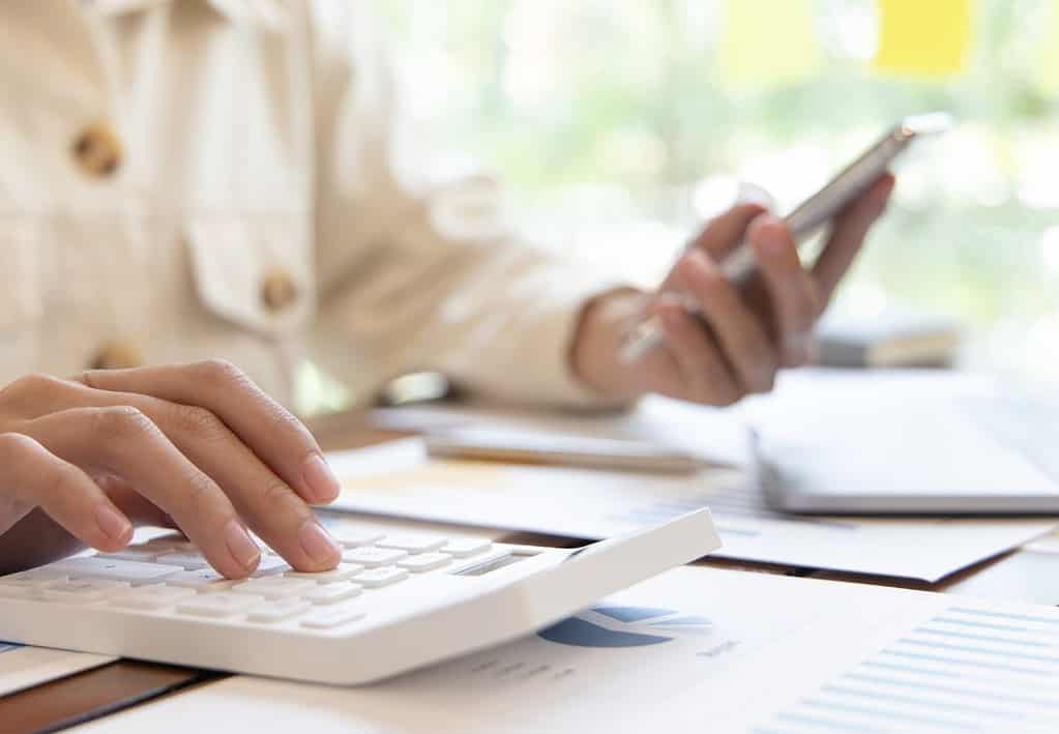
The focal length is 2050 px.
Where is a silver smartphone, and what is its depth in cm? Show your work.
Location: (814, 211)
Opposite edges: (623, 357), (944, 112)
Size in pixels = √((944 − 623)² + (357 − 112)²) = 404 px
Real size ≈ 14.3 cm
Depth = focal length × real size ÷ size in pixels = 2050 × 14.3 ÷ 404 = 72.6 cm
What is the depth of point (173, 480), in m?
0.506
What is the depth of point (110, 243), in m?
0.881
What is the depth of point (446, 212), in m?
1.023
